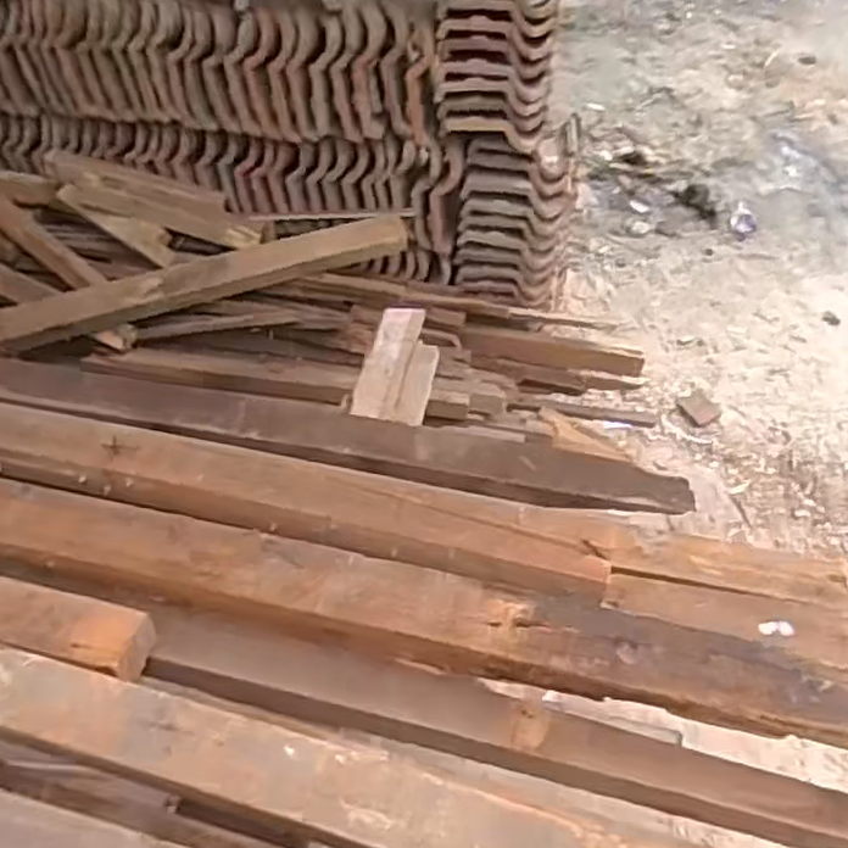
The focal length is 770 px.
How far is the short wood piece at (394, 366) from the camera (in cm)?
95.3
